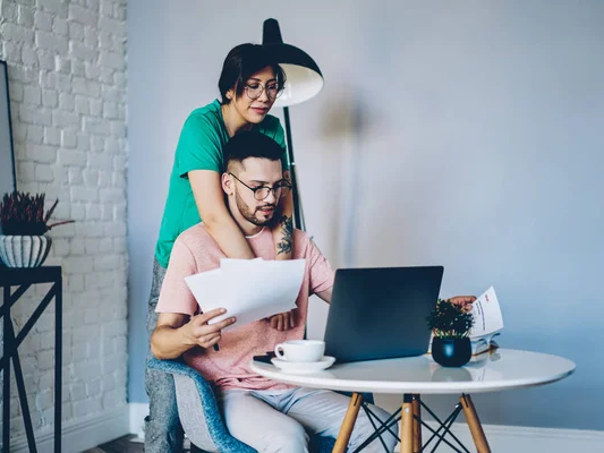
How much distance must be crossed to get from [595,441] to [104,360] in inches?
85.9

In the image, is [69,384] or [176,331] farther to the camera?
[69,384]

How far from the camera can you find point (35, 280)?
2510 millimetres

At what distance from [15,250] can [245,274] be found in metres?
1.33

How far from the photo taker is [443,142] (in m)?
3.11

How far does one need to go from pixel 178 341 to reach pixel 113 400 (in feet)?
6.36

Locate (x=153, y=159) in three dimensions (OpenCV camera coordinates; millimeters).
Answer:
(-719, -327, 3468)

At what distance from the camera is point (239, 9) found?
3353mm

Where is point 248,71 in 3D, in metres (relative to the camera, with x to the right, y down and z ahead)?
(-0.16, -0.47, 2.18)

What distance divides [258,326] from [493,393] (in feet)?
4.95

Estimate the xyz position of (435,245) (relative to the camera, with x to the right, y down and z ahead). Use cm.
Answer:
(58, 8, 311)

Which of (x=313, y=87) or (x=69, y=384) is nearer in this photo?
(x=313, y=87)

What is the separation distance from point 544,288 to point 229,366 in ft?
5.43

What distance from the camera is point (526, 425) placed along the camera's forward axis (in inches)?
119

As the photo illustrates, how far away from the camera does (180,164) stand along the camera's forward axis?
2.27m

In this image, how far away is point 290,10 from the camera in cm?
329

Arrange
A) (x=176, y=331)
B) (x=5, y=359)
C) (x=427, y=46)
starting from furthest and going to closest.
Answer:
1. (x=427, y=46)
2. (x=5, y=359)
3. (x=176, y=331)

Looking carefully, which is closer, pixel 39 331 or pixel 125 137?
pixel 39 331

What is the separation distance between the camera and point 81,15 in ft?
10.6

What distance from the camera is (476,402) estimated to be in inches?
121

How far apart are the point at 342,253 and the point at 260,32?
1.09 meters

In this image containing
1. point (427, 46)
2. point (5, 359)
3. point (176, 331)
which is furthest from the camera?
point (427, 46)

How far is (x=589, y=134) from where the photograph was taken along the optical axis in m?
2.96
